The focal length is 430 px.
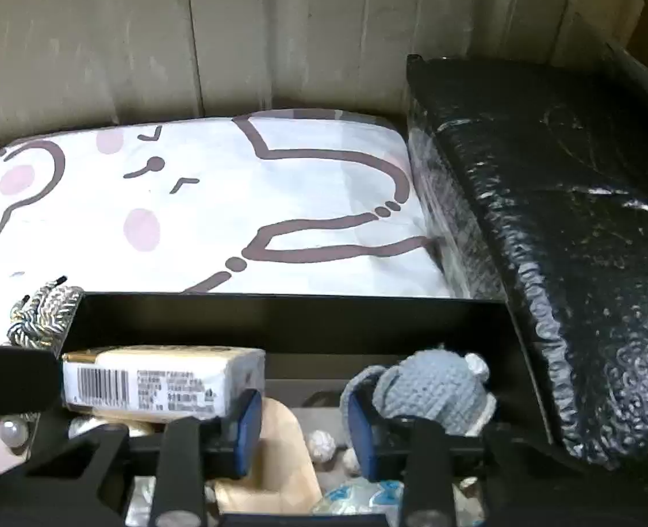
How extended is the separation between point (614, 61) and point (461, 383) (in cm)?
34.7

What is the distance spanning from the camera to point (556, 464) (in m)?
0.068

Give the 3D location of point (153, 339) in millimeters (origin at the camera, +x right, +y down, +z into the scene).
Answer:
(-82, 36, 193)

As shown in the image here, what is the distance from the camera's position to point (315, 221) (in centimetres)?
30.7

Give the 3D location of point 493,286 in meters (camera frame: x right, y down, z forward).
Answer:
(0.086, 0.011, 0.206)

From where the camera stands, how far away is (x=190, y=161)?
34.6 centimetres

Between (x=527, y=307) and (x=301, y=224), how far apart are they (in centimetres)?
17.1

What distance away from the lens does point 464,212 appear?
241mm

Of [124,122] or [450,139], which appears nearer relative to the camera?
[450,139]

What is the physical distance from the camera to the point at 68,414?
0.147 m

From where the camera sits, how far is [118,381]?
0.486 ft

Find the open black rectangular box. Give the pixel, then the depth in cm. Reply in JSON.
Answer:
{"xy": [287, 318], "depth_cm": 18.8}

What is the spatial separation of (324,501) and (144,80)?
38.8 cm

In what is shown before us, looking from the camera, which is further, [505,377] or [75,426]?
[505,377]

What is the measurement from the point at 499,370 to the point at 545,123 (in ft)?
0.623

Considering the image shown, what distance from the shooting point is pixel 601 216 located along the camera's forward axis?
21.0 cm

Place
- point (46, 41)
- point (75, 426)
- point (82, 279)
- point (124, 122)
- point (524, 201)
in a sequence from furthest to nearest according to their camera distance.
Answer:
point (124, 122) > point (46, 41) > point (82, 279) > point (524, 201) > point (75, 426)

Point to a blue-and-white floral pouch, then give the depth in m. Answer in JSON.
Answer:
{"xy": [359, 499], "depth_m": 0.146}

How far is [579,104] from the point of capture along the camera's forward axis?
11.50 inches
